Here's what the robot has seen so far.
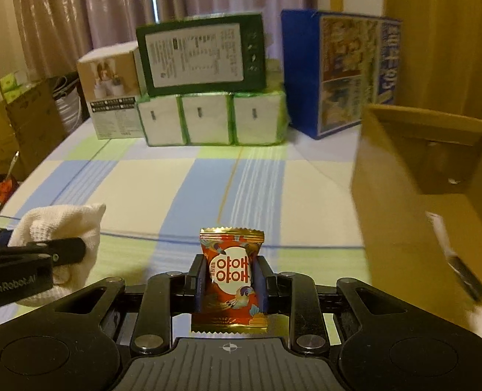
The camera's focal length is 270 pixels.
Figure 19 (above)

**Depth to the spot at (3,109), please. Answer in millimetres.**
762

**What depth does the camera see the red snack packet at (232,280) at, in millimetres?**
130

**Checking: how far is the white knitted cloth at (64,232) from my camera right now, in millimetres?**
170

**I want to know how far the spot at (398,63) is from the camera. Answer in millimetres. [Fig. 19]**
494

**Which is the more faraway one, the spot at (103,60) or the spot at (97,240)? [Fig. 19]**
spot at (103,60)

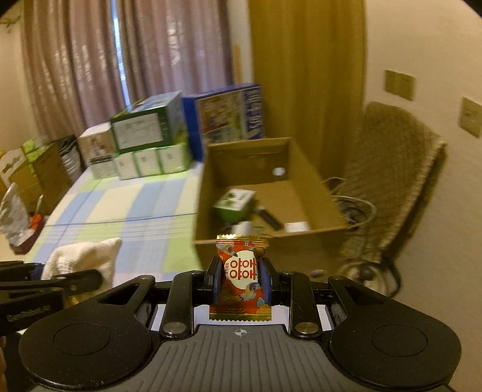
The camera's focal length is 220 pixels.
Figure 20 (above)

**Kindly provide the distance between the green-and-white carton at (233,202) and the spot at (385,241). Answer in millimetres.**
588

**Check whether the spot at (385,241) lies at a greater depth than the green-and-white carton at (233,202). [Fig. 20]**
yep

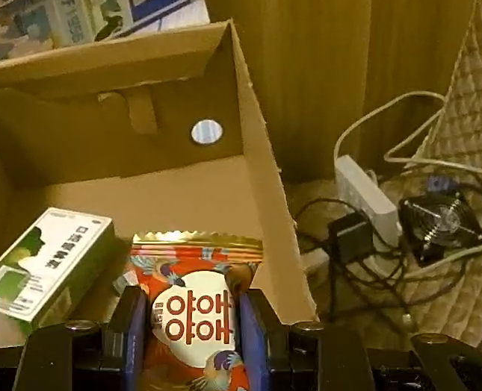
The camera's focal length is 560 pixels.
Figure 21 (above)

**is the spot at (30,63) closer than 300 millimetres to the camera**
nope

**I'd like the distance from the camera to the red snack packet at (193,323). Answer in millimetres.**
135

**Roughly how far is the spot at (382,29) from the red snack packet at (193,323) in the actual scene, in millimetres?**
794

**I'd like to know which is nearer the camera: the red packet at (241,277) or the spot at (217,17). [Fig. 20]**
red packet at (241,277)

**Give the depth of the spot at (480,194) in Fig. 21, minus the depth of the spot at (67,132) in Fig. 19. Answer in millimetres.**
-496

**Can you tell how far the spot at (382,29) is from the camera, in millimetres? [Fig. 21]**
834

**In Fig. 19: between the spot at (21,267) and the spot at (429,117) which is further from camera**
spot at (429,117)

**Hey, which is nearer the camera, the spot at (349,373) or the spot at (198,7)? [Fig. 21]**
spot at (349,373)

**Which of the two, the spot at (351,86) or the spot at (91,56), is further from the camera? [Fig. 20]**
spot at (91,56)

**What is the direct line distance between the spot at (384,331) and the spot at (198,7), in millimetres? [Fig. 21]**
485

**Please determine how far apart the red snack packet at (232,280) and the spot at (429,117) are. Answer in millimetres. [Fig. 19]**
307

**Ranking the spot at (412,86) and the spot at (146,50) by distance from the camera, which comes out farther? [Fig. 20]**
spot at (146,50)

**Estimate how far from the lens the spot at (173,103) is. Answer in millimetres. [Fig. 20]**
653

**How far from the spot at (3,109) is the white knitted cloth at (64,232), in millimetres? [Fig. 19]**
1081

